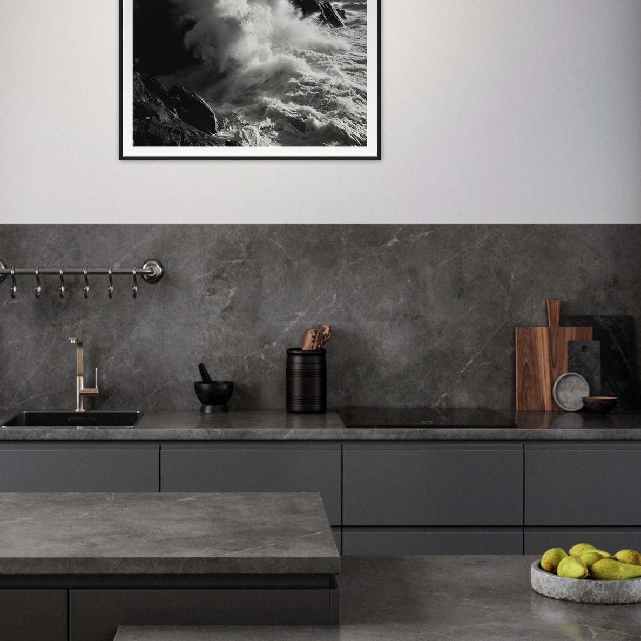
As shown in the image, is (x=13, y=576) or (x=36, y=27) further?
(x=36, y=27)

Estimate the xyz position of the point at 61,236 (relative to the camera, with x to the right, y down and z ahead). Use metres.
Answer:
(-1.13, -0.37, 4.41)

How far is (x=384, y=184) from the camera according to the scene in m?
4.49

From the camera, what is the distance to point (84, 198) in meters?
4.41

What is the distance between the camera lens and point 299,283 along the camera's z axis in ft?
14.7

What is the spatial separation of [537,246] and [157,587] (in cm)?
293

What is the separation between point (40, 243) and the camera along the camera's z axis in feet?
14.5

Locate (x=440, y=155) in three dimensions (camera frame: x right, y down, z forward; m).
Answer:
(0.52, -0.72, 4.50)

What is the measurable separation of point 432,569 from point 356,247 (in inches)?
88.9

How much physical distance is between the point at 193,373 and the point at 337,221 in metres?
0.91

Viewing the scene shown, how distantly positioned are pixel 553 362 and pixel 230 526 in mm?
2563

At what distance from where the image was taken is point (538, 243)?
4.55 metres

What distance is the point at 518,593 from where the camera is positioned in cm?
223

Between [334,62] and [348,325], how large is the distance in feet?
3.75

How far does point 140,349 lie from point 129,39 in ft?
4.39

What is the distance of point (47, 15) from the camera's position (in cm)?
436

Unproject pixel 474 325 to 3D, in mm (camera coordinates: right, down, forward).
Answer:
(665, 22, 4537)

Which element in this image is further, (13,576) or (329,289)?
(329,289)

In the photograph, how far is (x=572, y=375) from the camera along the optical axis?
4509mm

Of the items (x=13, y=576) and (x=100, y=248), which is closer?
(x=13, y=576)

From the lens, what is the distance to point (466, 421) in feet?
13.5
